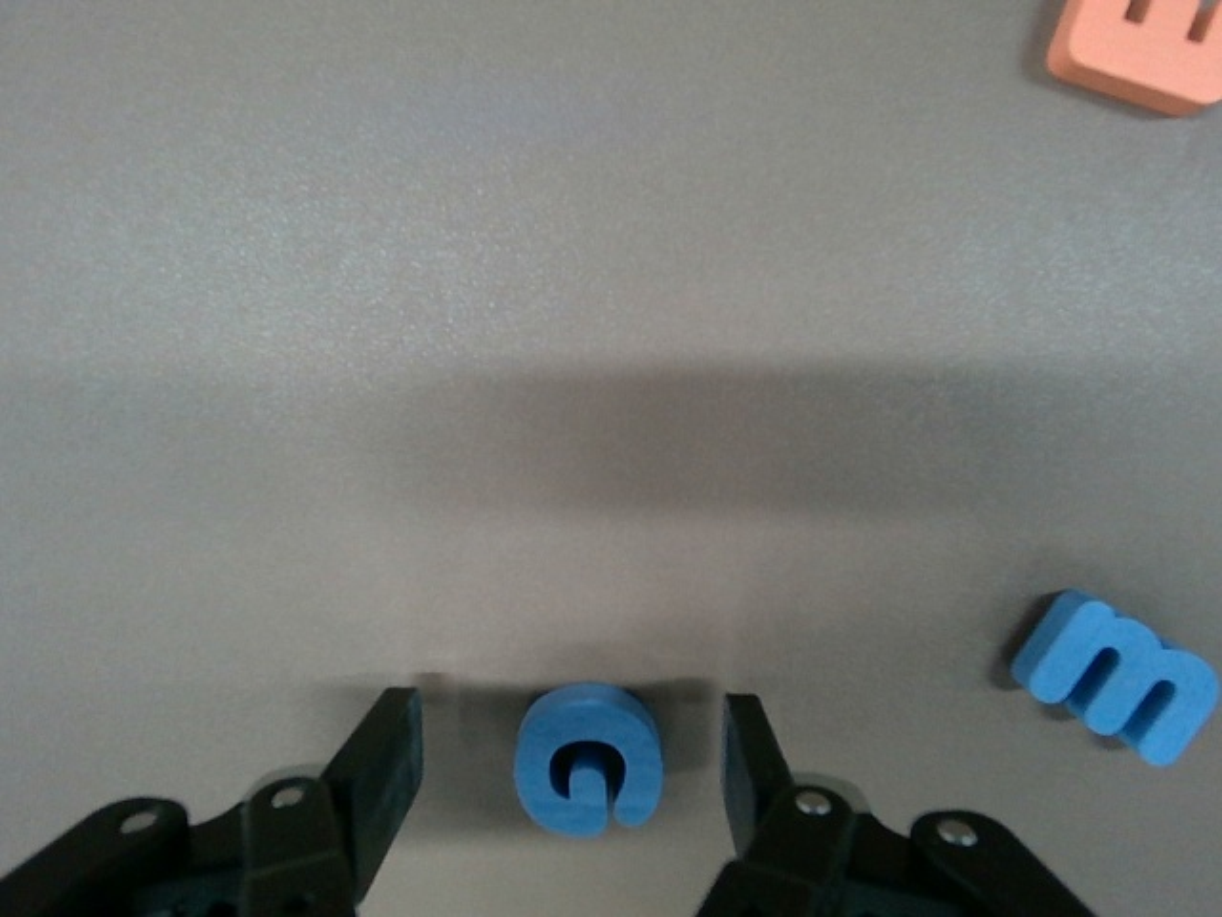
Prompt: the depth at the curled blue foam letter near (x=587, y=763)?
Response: Approx. 15.8 centimetres.

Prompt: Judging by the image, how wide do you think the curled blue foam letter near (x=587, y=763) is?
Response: Approx. 3.0 centimetres.

